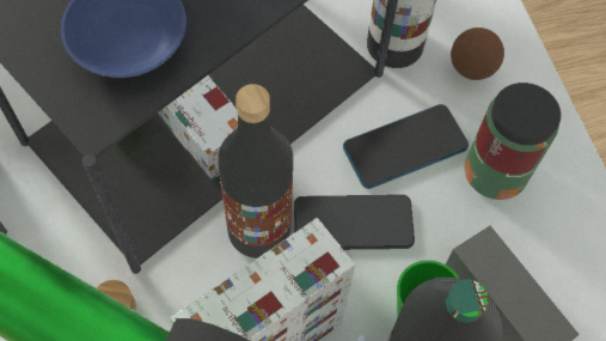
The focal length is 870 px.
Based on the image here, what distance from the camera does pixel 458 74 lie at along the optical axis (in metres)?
1.136

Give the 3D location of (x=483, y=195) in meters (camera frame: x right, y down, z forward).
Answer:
(0.218, 0.030, 1.054)

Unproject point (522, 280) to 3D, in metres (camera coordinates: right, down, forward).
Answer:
(0.238, 0.119, 0.947)

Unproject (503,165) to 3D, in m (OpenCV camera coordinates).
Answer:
(0.224, -0.005, 0.976)

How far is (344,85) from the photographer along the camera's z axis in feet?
3.668

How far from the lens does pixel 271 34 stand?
1.150 m

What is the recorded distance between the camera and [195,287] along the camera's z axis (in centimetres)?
99.9

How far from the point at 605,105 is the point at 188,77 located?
4.293ft

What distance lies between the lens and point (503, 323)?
3.096 feet

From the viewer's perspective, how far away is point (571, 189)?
1068 millimetres

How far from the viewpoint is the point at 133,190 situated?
41.12 inches

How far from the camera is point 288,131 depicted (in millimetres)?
1086

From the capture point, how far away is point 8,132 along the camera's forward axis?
3.550 feet
